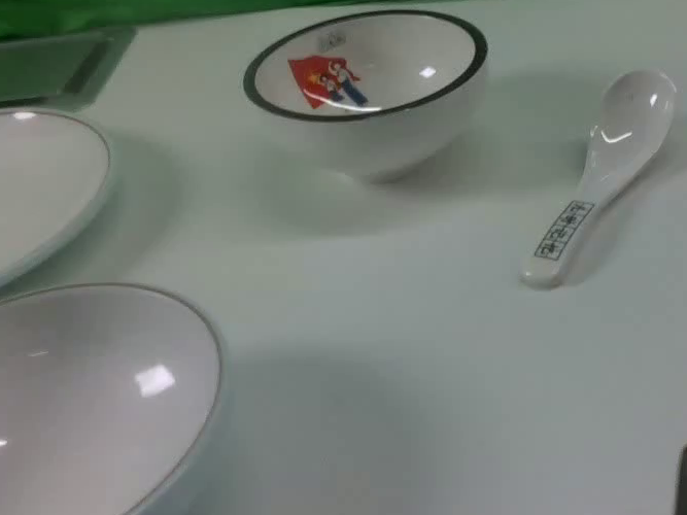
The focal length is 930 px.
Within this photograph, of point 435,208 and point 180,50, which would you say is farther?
point 180,50

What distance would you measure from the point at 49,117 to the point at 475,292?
0.270 m

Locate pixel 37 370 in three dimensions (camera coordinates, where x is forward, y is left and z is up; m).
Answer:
(0.363, 0.111, -0.042)

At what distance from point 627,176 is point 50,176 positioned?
0.285m

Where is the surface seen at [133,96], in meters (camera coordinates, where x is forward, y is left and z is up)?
(0.580, 0.123, 0.096)

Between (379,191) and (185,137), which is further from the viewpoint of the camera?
(185,137)

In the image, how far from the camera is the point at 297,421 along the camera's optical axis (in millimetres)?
332

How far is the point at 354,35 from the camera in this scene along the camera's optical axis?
1.562ft

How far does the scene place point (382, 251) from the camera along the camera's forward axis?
403 mm

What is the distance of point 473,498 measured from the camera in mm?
289

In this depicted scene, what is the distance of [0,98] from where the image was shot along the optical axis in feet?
1.980

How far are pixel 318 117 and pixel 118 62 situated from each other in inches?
10.79

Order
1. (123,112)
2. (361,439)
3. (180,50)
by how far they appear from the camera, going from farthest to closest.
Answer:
(180,50)
(123,112)
(361,439)

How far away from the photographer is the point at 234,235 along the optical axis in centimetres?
43.5

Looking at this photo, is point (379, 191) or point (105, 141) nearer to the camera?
point (379, 191)

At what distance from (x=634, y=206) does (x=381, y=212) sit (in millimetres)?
114

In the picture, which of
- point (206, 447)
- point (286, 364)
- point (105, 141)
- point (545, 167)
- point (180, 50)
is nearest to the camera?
point (206, 447)

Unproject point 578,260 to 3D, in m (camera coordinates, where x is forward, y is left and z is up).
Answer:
(0.371, -0.095, -0.001)

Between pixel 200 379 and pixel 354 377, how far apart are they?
0.057m

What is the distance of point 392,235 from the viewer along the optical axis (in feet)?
1.347

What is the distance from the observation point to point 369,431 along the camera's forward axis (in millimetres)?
321

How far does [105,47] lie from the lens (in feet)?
2.108

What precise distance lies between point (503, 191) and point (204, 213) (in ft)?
0.466
